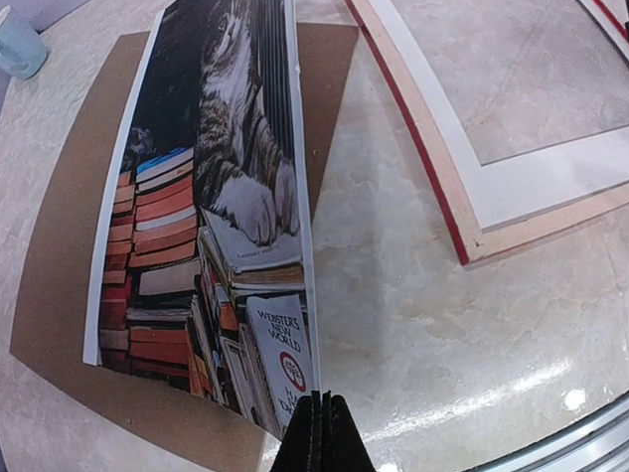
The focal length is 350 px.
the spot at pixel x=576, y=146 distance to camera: 23.6 centimeters.
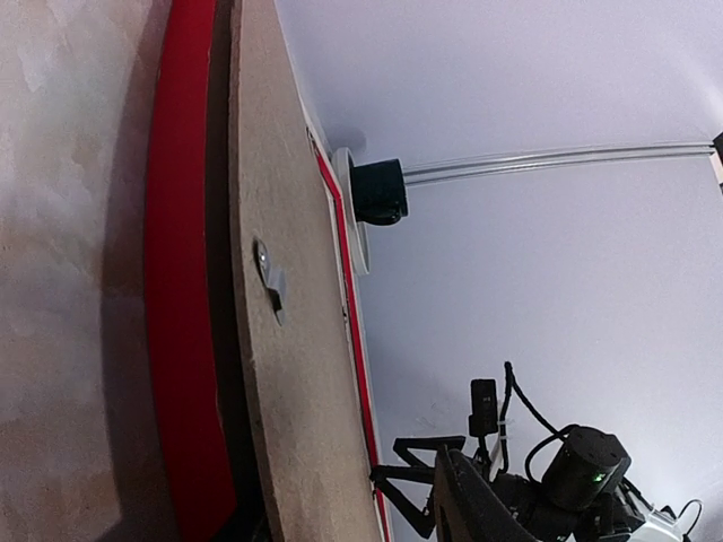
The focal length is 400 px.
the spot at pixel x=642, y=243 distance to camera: 71.2 centimeters.
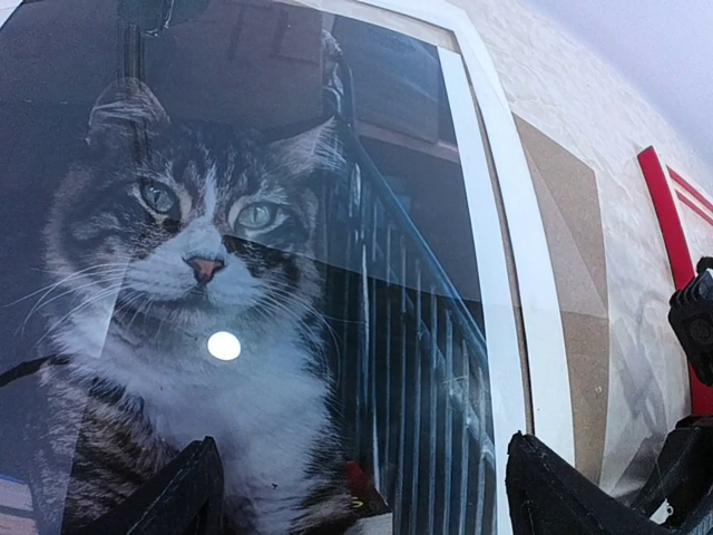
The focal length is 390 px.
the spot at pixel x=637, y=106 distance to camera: 35.1 centimeters.
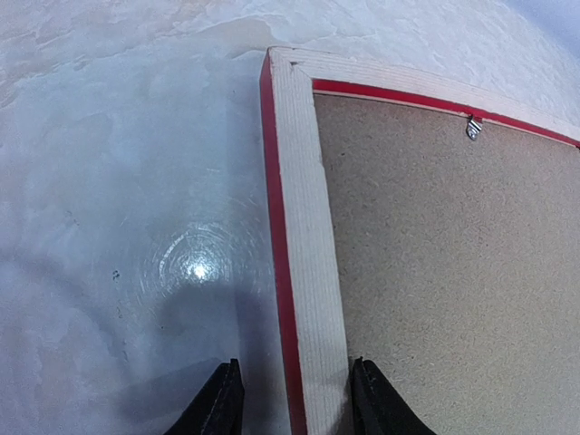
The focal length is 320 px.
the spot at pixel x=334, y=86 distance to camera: 12.5 centimeters.
